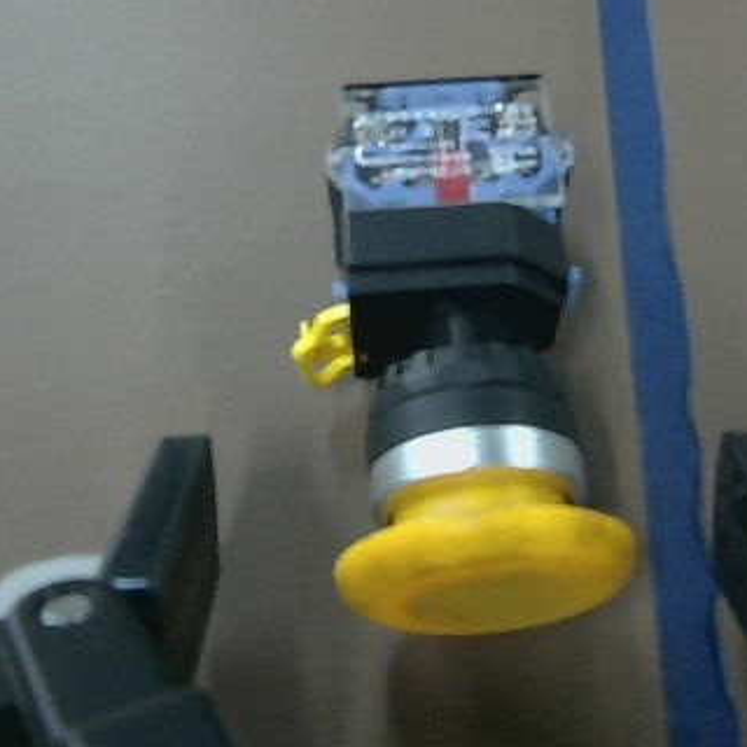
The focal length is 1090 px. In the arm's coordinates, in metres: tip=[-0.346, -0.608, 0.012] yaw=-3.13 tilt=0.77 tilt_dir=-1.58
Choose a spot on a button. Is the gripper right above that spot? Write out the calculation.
Button: pixel (458, 276)
Going straight down, the gripper lands at: (466, 485)
Offset right in the image: about -0.001 m
Offset up in the image: about 0.022 m
Image right, in the arm's axes = (cos(yaw), sin(yaw)) = (cos(-3.13), sin(-3.13)) = (-1.000, -0.012)
Image up, in the arm's axes = (-sin(yaw), cos(yaw)) = (0.012, -1.000)
Move = offset right * image right + offset up * image up = -0.001 * (-1.000, -0.012) + 0.022 * (0.012, -1.000) = (0.001, -0.022) m
Target = tip + move = (-0.346, -0.608) + (0.001, -0.022) = (-0.345, -0.630) m
Distance to move = sqrt(0.001^2 + (-0.022)^2) = 0.022 m
Lined up (within 0.02 m)? 0.022 >= 0.02, so no
